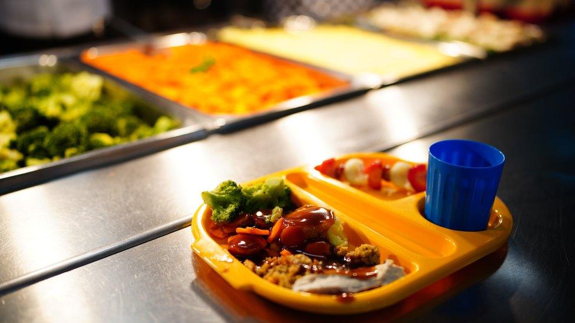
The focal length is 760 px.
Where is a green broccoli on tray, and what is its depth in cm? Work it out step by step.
Pixel: (246, 198)
Opposite edges: (204, 202), (290, 191)
Size in the image = sqrt((290 - 204)^2 + (202 - 191)^2) = 87 px
Actual size ≈ 8.1 cm
Distance = focal length * actual size / size in the image = 760 * 8.1 / 87 = 70.8 cm
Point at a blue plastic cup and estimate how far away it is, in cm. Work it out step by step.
Pixel: (462, 184)
Opposite edges: (453, 229), (470, 140)
Size in the image = sqrt((470 - 453)^2 + (229 - 140)^2) = 91 px
Actual size ≈ 8.1 cm
Distance = focal length * actual size / size in the image = 760 * 8.1 / 91 = 67.6 cm
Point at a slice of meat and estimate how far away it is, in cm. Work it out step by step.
Pixel: (348, 281)
Opposite edges: (291, 287), (405, 273)
Size in the image = sqrt((405 - 291)^2 + (287 - 273)^2) = 115 px
Actual size ≈ 9.1 cm
Distance = focal length * actual size / size in the image = 760 * 9.1 / 115 = 60.1 cm
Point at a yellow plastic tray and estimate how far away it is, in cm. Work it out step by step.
Pixel: (370, 228)
Opposite edges: (194, 247), (507, 235)
Size in the image = sqrt((507 - 194)^2 + (247 - 235)^2) = 313 px
Actual size ≈ 27.9 cm
Distance = focal length * actual size / size in the image = 760 * 27.9 / 313 = 67.7 cm
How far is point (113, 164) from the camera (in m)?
0.886
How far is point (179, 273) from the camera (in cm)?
66.2
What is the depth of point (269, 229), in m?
0.683
